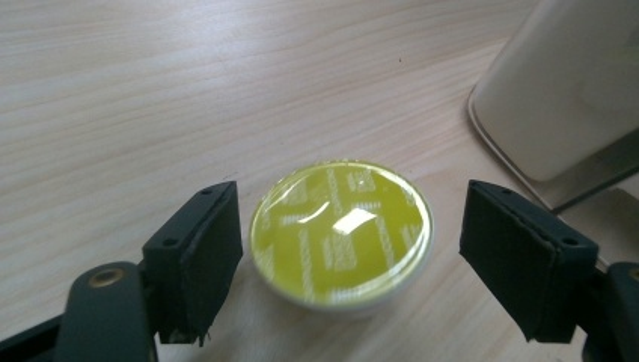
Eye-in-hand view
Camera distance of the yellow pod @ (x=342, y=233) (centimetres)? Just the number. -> 9.3
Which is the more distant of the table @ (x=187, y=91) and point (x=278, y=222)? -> table @ (x=187, y=91)
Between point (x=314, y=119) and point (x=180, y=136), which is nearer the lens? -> point (x=180, y=136)
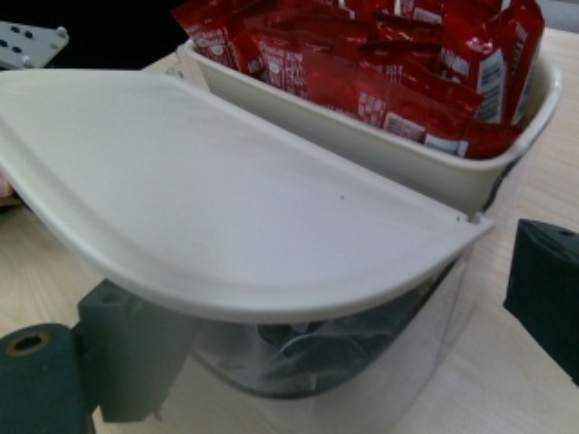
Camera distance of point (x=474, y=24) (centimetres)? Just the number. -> 12.6
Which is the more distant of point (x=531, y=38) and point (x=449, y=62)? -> point (x=449, y=62)
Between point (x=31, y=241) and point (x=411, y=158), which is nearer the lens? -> point (x=411, y=158)
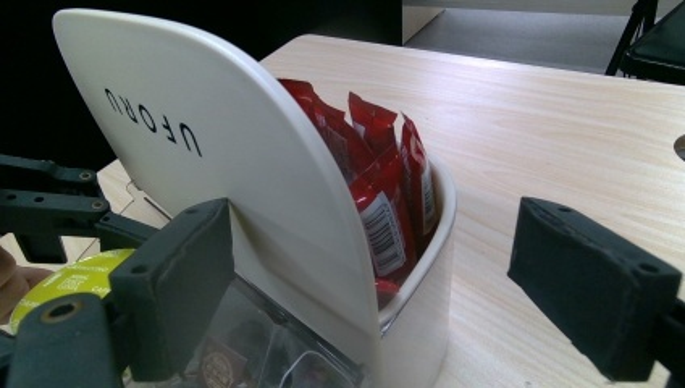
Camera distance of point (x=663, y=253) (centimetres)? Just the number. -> 22.5
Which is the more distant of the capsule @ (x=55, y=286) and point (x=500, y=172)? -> point (x=500, y=172)
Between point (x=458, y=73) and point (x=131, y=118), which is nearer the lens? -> point (x=131, y=118)
